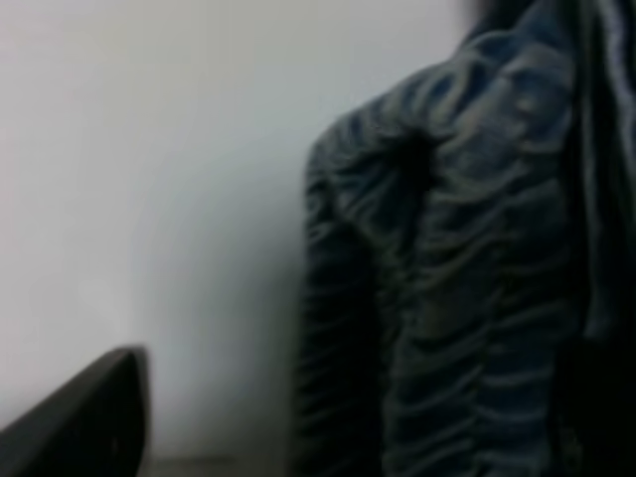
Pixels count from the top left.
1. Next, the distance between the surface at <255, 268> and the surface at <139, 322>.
2.5 cm
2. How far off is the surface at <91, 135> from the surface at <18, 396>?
4.8 cm
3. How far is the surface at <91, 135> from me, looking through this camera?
10.9 cm
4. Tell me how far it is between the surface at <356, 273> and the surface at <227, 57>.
4.9 cm
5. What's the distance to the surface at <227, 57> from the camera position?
11.8 cm
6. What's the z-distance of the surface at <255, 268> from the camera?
12.3 cm
